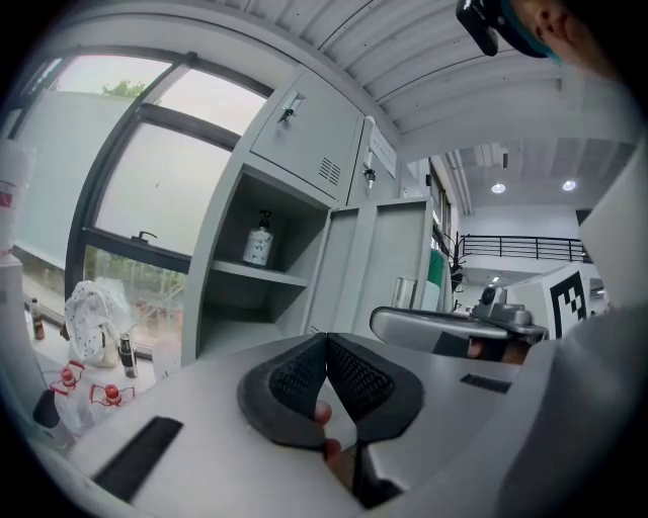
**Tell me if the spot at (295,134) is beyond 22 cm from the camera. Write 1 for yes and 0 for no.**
1

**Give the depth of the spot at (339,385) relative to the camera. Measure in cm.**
9

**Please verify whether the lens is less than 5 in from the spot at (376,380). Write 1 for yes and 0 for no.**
1

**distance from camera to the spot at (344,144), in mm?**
427

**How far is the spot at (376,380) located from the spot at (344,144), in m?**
0.57

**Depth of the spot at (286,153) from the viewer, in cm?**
32

